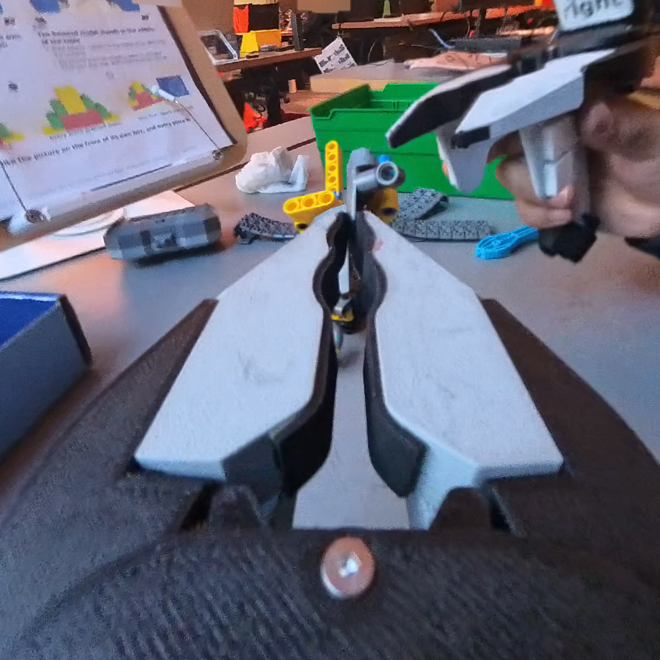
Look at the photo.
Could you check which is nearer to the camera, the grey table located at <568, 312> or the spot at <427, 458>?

the spot at <427, 458>

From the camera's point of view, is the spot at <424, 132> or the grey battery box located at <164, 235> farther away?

the grey battery box located at <164, 235>

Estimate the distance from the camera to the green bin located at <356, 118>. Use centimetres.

48.2 cm

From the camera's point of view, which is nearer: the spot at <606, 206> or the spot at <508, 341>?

the spot at <508, 341>

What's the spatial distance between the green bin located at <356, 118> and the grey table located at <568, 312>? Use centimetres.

32.2 cm

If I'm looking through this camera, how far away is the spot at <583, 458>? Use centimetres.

6.7 cm

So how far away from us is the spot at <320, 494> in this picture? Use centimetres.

22.7 cm

